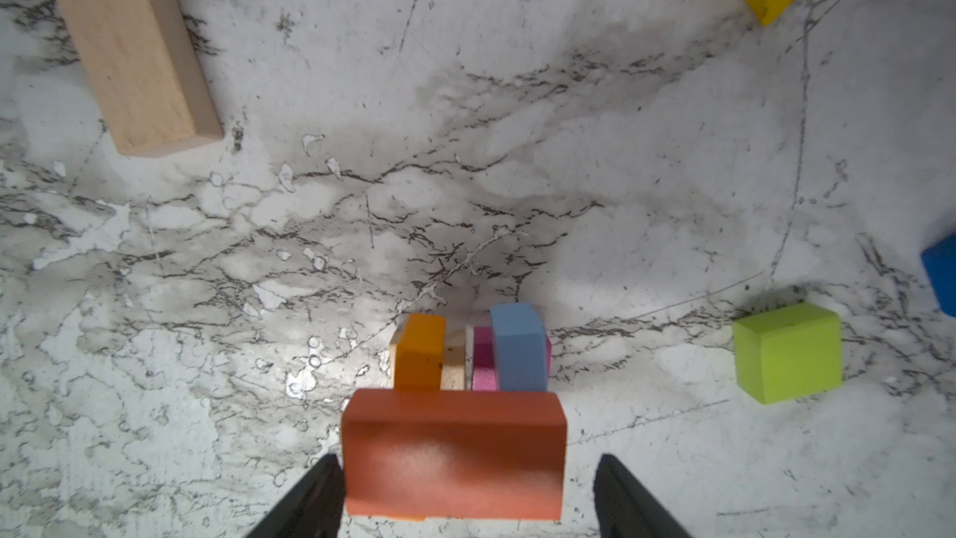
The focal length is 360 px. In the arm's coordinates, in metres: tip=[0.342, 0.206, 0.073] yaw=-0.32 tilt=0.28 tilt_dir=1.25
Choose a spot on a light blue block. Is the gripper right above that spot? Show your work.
Light blue block: pixel (520, 347)
Going straight down, the gripper lands at: (467, 477)
Offset right in the picture ≈ 0.015 m
Offset up in the picture ≈ 0.028 m
Picture right, in the arm's axes = (cos(yaw), sin(yaw)) = (cos(-0.32), sin(-0.32)) = (0.949, -0.315)
Picture up, in the arm's axes = (-sin(yaw), cos(yaw)) = (0.315, 0.949)
Move = offset right × picture right + offset up × picture up = 0.015 × (0.949, -0.315) + 0.028 × (0.315, 0.949) = (0.023, 0.022) m
Target = tip + move = (0.342, 0.206) + (0.023, 0.022) = (0.365, 0.228) m
Length of the move = √(0.023² + 0.022²) = 0.032 m
Lined up (within 0.02 m)? 0.032 ≥ 0.02, so no
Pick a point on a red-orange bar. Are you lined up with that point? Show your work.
Red-orange bar: pixel (453, 453)
Going straight down, the gripper lands at: (467, 477)
Offset right in the picture ≈ -0.003 m
Offset up in the picture ≈ 0.006 m
Picture right, in the arm's axes = (cos(yaw), sin(yaw)) = (cos(-0.32), sin(-0.32)) = (0.949, -0.315)
Picture up, in the arm's axes = (-sin(yaw), cos(yaw)) = (0.315, 0.949)
Move = offset right × picture right + offset up × picture up = -0.003 × (0.949, -0.315) + 0.006 × (0.315, 0.949) = (-0.001, 0.007) m
Target = tip + move = (0.342, 0.206) + (-0.001, 0.007) = (0.341, 0.213) m
Length of the move = √((-0.001)² + 0.007²) = 0.007 m
Lined up (within 0.02 m)? 0.007 < 0.02, so yes
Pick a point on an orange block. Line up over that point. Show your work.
Orange block: pixel (420, 353)
Going straight down, the gripper lands at: (467, 477)
Offset right in the picture ≈ -0.014 m
Offset up in the picture ≈ 0.026 m
Picture right, in the arm's axes = (cos(yaw), sin(yaw)) = (cos(-0.32), sin(-0.32)) = (0.949, -0.315)
Picture up, in the arm's axes = (-sin(yaw), cos(yaw)) = (0.315, 0.949)
Move = offset right × picture right + offset up × picture up = -0.014 × (0.949, -0.315) + 0.026 × (0.315, 0.949) = (-0.005, 0.029) m
Target = tip + move = (0.342, 0.206) + (-0.005, 0.029) = (0.337, 0.235) m
Length of the move = √((-0.005)² + 0.029²) = 0.029 m
Lined up before the move (within 0.02 m)? 0.029 ≥ 0.02, so no
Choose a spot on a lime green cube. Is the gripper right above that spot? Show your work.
Lime green cube: pixel (786, 353)
Going straight down, the gripper lands at: (467, 477)
Offset right in the picture ≈ 0.122 m
Offset up in the picture ≈ 0.014 m
Picture right, in the arm's axes = (cos(yaw), sin(yaw)) = (cos(-0.32), sin(-0.32)) = (0.949, -0.315)
Picture up, in the arm's axes = (-sin(yaw), cos(yaw)) = (0.315, 0.949)
Move = offset right × picture right + offset up × picture up = 0.122 × (0.949, -0.315) + 0.014 × (0.315, 0.949) = (0.120, -0.025) m
Target = tip + move = (0.342, 0.206) + (0.120, -0.025) = (0.462, 0.181) m
Length of the move = √(0.120² + (-0.025)²) = 0.123 m
Lined up (within 0.02 m)? 0.123 ≥ 0.02, so no
